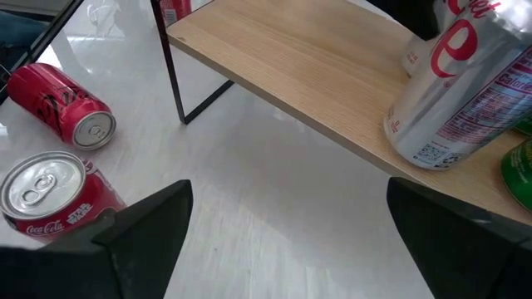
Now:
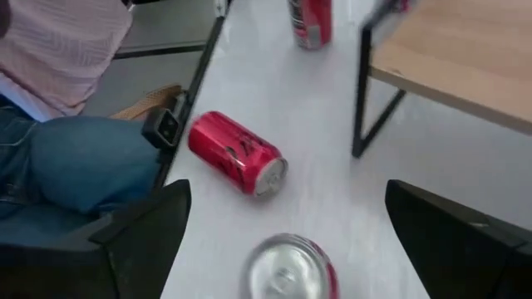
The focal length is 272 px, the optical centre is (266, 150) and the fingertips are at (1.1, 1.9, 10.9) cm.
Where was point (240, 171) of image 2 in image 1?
[58, 118]
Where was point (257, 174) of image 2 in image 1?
[76, 123]
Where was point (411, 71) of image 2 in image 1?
[194, 42]
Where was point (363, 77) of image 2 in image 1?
[165, 42]
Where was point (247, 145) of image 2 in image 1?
[69, 96]
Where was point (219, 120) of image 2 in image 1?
[44, 71]
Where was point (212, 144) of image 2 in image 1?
[31, 92]
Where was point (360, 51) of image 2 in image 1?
[154, 16]
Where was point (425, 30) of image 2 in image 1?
[220, 19]
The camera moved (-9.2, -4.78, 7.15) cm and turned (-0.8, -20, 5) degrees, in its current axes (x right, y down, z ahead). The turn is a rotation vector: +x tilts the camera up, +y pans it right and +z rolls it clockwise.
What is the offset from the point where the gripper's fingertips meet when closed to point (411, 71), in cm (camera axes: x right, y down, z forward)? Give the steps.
In image 1: (194, 42)
Lens distortion: small
Corrected for the turn = (194, 42) rotated by (0.8, 20, -5) degrees = (281, 44)
Shift in x = 281 - 411 = -130 px
Pixels from centre = 281 - 266 = 15 px
Depth = (focal length * move right - pixels from centre * move ahead) / shift = (272 * (-9.2) - 15 * 7.15) / (-130) = (-2502.4 - 107.25) / (-130) = -2609.65 / (-130) = 20.1 cm
Right of the camera = (x - centre x) * depth / focal length = (411 - 266) * 20.1 / 272 = 10.7 cm
Down from the camera = (y - centre y) * depth / focal length = (71 - 150) * 20.1 / 272 = -5.8 cm
From the fingertips = (right, down, depth) - fingertips = (10.7, -5.8, 20.1) - (1.1, 1.9, 10.9) = (9.6, -7.7, 9.2) cm
Between the fingers? no
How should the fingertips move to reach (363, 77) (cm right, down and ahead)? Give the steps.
In image 1: (165, 42)
Lens distortion: small
Corrected for the turn = (165, 42) rotated by (0.8, 20, -5) degrees = (255, 50)
Shift in x = 255 - 363 = -108 px
Pixels from centre = 255 - 266 = -11 px
Depth = (focal length * move right - pixels from centre * move ahead) / shift = (272 * (-9.2) - (-11) * 7.15) / (-108) = (-2502.4 - (-78.65)) / (-108) = -2423.75 / (-108) = 22.4 cm
Right of the camera = (x - centre x) * depth / focal length = (363 - 266) * 22.4 / 272 = 8.0 cm
Down from the camera = (y - centre y) * depth / focal length = (77 - 150) * 22.4 / 272 = -6.0 cm
From the fingertips = (right, down, depth) - fingertips = (8.0, -6.0, 22.4) - (1.1, 1.9, 10.9) = (6.9, -7.9, 11.5) cm
Between the fingers? no
